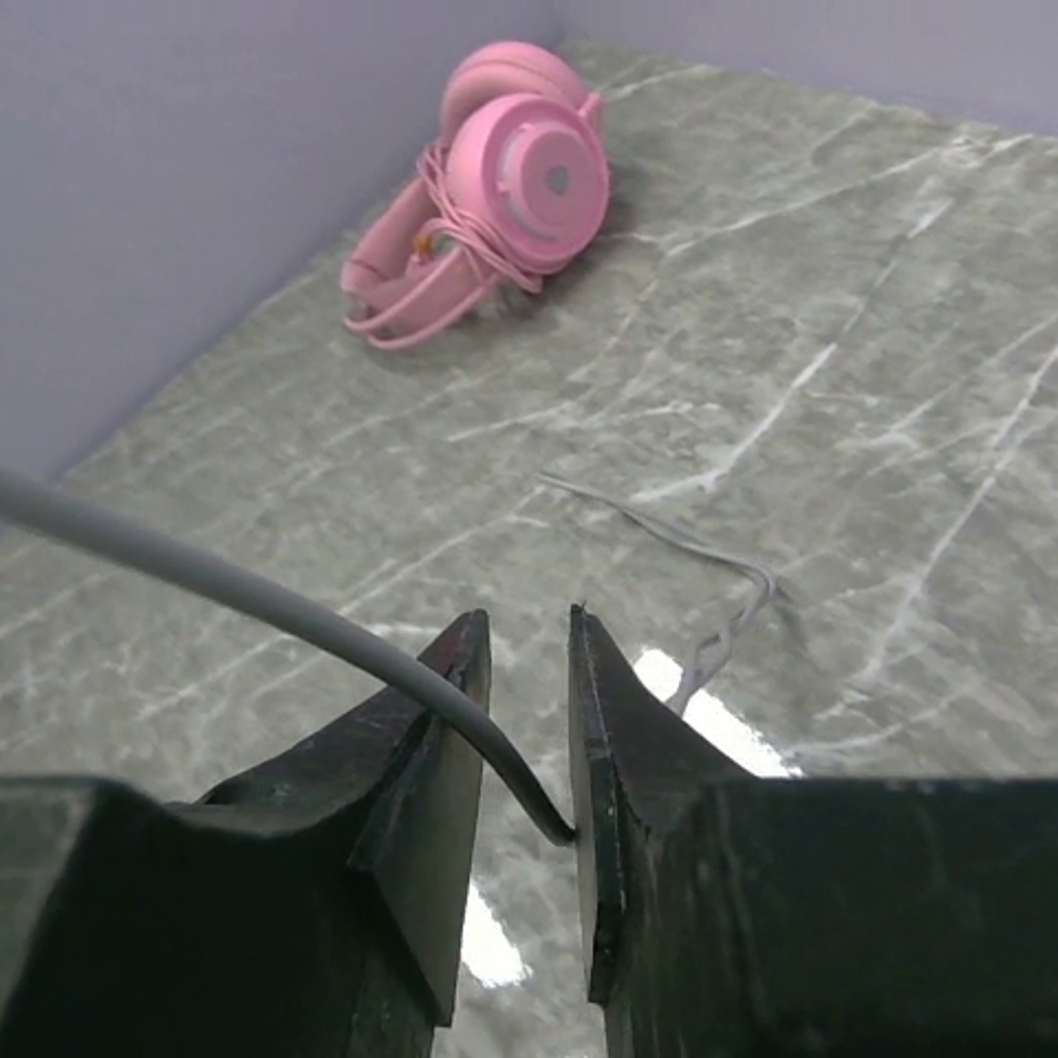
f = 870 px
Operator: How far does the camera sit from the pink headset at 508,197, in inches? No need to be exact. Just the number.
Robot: 20
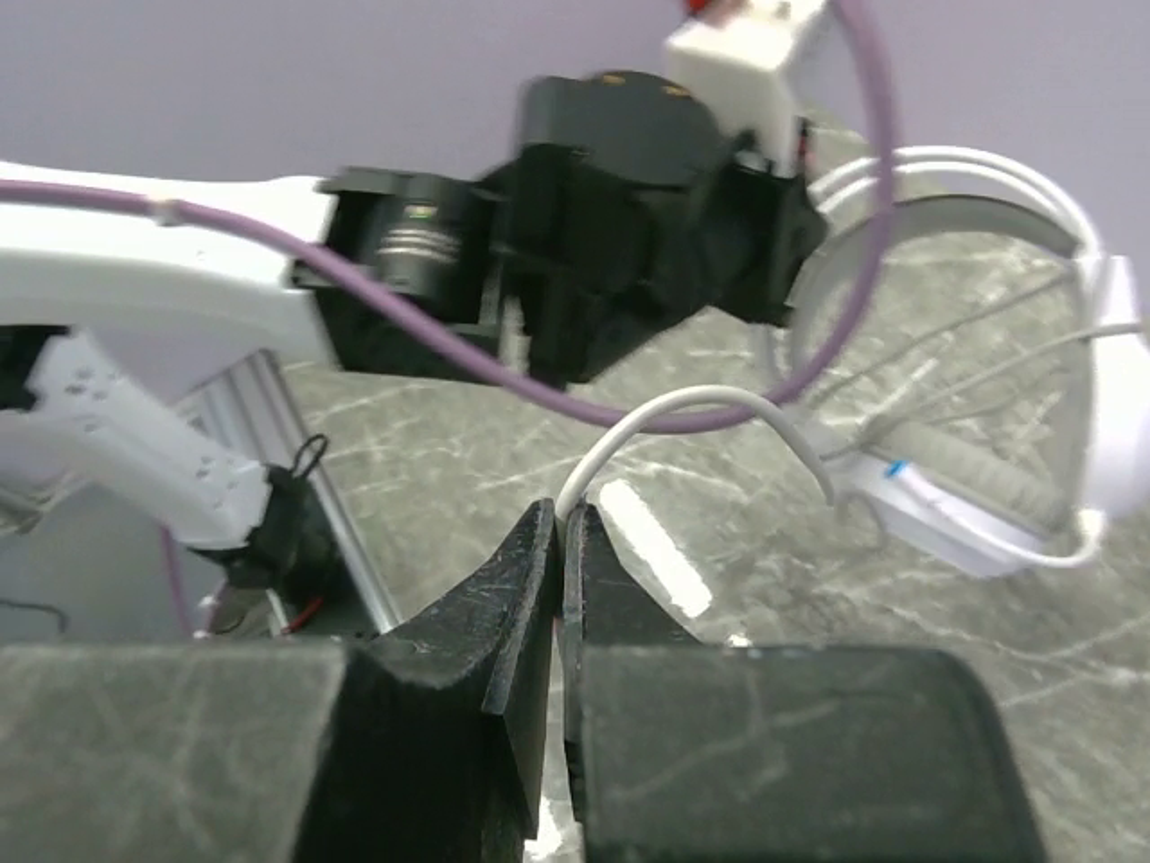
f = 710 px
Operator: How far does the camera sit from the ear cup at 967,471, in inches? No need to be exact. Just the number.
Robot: 13
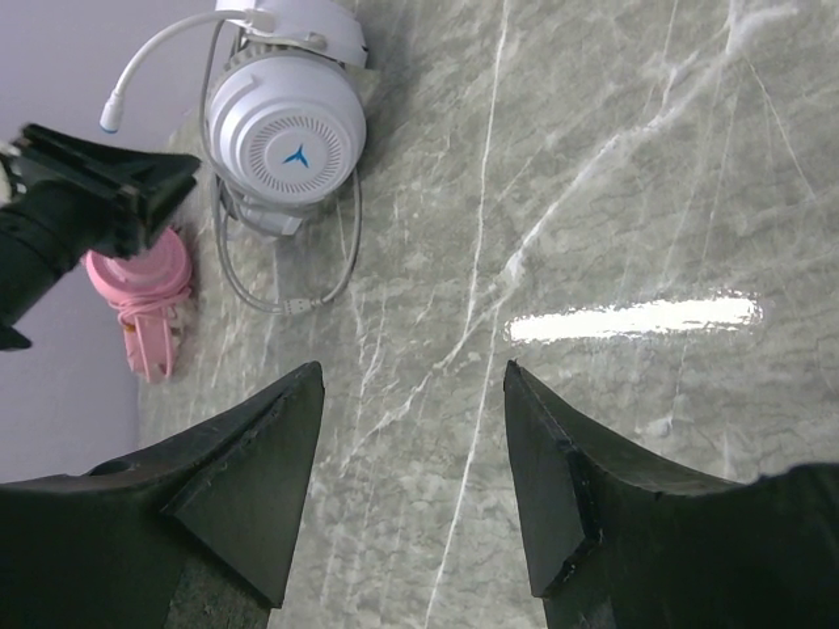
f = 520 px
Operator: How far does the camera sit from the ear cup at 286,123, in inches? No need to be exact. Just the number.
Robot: 12
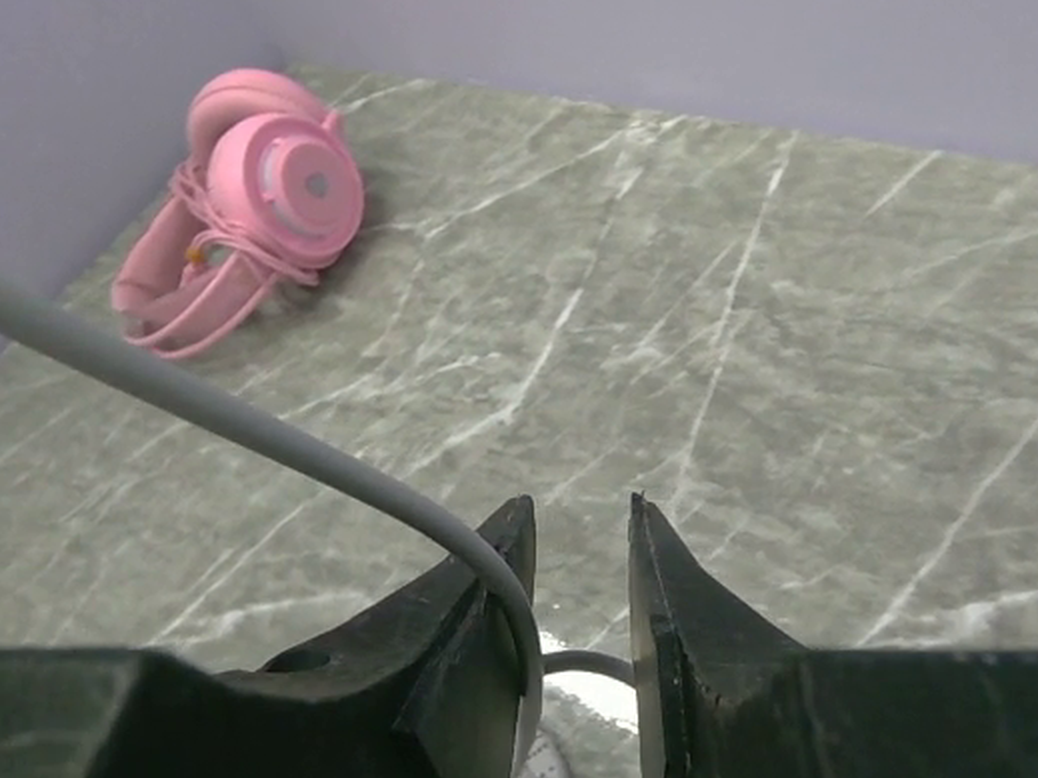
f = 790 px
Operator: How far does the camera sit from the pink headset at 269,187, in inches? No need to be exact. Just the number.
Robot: 20
